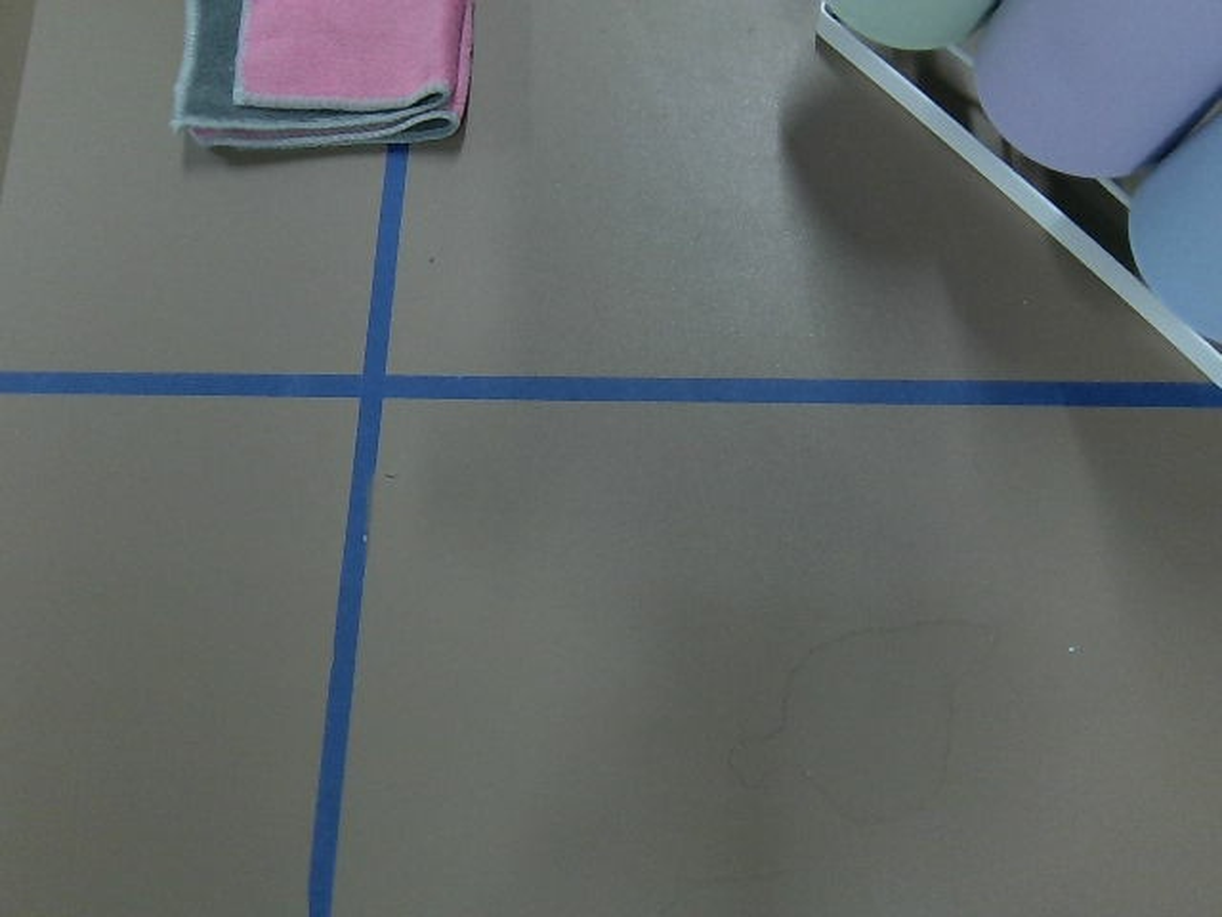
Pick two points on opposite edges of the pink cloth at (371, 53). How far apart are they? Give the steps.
True span ~ 10.6 cm
Edges: (239, 47), (468, 59)
Apparent span = sqrt((468 - 239)**2 + (59 - 47)**2) = 229 px
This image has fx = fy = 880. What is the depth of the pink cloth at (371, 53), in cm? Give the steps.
Depth = focal length * true span / apparent span = 880 * 10.6 / 229 = 40.7 cm
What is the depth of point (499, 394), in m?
0.368
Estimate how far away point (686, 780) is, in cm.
33.2
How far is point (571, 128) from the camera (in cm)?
38.8
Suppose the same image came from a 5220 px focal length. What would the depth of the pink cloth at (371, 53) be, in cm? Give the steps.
Depth = focal length * true span / apparent span = 5220 * 10.6 / 229 = 241.6 cm
